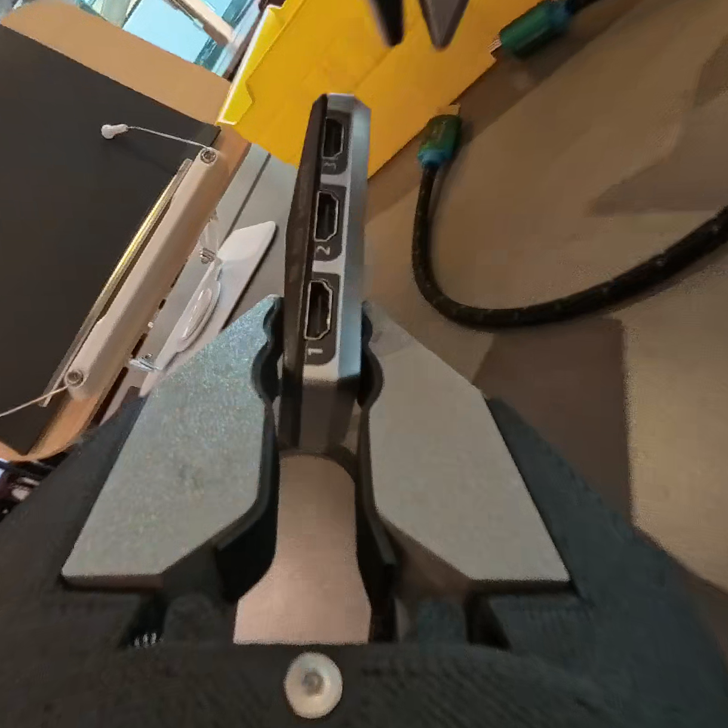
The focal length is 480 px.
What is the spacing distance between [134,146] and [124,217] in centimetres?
6.2

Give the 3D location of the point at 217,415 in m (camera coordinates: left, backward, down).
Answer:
(0.028, -0.088, 0.010)

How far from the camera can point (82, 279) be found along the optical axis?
34.0 cm

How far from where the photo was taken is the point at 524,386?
16.3 cm

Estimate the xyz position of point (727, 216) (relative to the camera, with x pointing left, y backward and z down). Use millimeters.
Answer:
(-93, -134, -39)

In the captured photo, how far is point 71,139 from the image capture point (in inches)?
14.04

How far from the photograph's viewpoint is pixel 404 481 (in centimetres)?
7.9

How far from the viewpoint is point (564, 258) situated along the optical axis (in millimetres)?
175

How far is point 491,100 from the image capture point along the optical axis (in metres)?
0.26

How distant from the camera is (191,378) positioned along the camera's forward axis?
0.10m

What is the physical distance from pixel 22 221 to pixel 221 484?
0.38 m

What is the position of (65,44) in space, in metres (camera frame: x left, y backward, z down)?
(0.250, -0.370, -0.268)

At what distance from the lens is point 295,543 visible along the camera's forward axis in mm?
211

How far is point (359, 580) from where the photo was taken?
17.5 centimetres
